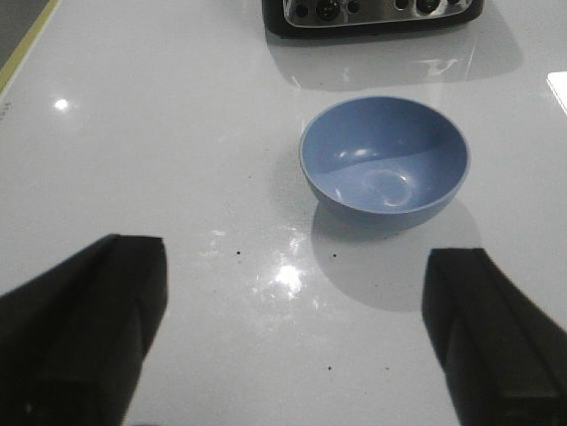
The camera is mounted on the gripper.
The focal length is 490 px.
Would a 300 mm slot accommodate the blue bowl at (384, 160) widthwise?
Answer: Yes.
